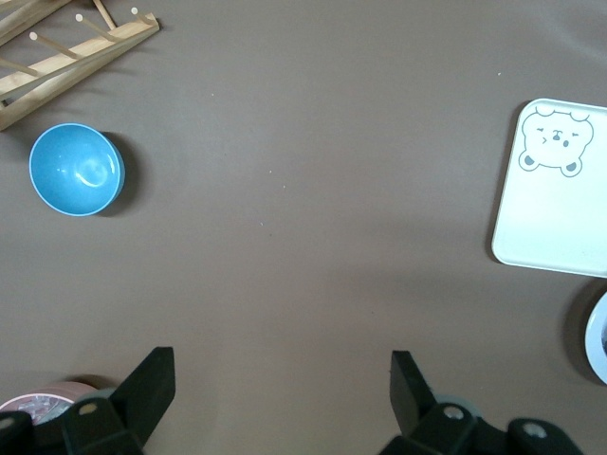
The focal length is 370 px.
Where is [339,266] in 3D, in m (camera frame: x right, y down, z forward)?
(0.054, 0.058, 0.612)

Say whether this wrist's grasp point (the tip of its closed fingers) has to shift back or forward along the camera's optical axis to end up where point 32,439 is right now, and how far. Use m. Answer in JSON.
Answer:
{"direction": "back", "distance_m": 0.066}

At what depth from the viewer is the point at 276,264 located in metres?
0.61

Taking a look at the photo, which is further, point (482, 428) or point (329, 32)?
point (329, 32)

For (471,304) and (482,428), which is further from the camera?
(471,304)

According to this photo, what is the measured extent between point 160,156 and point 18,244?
0.28 metres

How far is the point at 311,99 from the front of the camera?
576mm

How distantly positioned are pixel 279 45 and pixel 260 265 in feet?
1.15

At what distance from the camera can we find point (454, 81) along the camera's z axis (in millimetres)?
573

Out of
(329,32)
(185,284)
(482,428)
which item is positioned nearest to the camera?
(482,428)

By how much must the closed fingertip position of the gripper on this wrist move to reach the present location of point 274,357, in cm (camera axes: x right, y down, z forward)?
(-4.5, 15.5, 46.9)

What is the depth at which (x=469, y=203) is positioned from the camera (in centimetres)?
59.9

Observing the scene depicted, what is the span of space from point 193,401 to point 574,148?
0.77 meters

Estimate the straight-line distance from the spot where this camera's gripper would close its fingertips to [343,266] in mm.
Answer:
454

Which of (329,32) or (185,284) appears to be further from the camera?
(185,284)

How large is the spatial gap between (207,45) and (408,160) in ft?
1.19

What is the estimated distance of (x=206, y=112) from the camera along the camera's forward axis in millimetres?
578

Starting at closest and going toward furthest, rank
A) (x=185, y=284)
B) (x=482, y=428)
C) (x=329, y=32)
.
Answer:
(x=482, y=428)
(x=329, y=32)
(x=185, y=284)

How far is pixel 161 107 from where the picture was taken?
0.58m

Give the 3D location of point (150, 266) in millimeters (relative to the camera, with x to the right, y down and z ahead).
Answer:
(-260, 59, 611)

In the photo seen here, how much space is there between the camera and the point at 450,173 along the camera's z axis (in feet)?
1.95

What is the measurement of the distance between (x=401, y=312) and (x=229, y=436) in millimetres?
377

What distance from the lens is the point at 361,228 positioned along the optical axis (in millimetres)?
604

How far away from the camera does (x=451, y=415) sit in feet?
0.34

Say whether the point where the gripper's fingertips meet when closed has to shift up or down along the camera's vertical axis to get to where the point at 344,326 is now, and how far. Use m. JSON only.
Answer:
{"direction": "down", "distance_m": 0.099}

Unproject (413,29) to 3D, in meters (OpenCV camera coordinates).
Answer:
(0.164, -0.311, 0.563)

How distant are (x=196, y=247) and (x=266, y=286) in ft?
0.43
